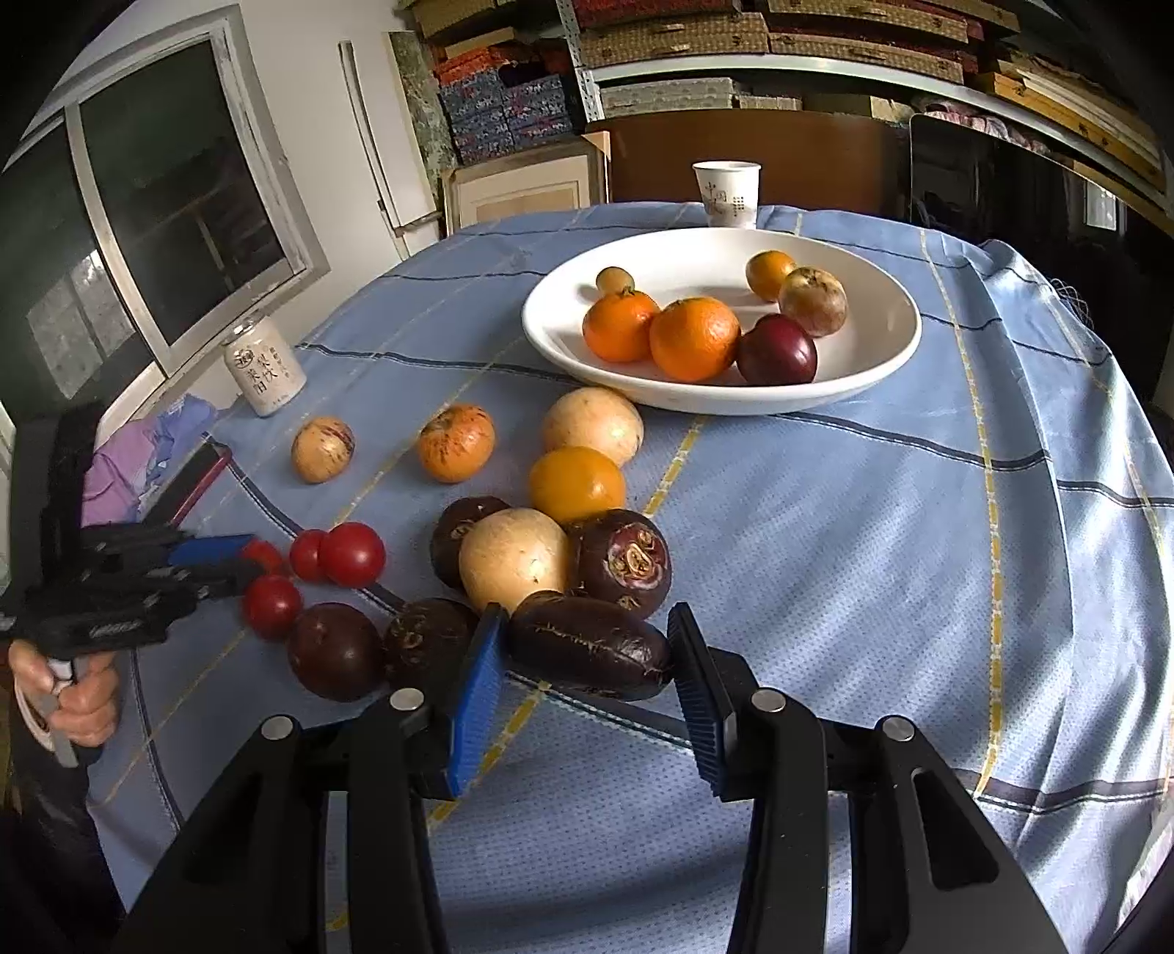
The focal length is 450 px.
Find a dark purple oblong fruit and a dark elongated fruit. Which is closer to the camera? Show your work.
Dark purple oblong fruit: pixel (621, 558), depth ~ 14.7 cm
Dark elongated fruit: pixel (585, 643), depth ~ 9.7 cm
Comparison: 9.7 < 14.7
Closer: dark elongated fruit
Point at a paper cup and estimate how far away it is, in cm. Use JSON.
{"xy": [727, 183], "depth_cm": 36.6}
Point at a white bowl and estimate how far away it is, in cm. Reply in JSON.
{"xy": [679, 263], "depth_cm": 33.8}
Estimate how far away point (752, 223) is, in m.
0.41
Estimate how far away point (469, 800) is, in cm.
12.2
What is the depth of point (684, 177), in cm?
104.5
